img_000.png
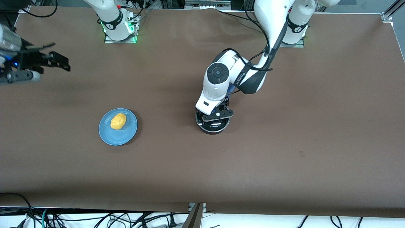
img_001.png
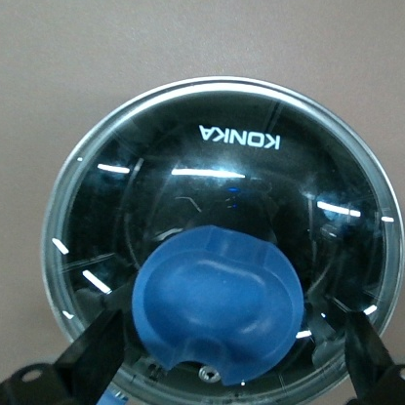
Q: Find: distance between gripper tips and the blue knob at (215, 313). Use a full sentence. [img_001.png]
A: The blue knob at (215, 313) is located 4.0 centimeters from the end effector's fingertips.
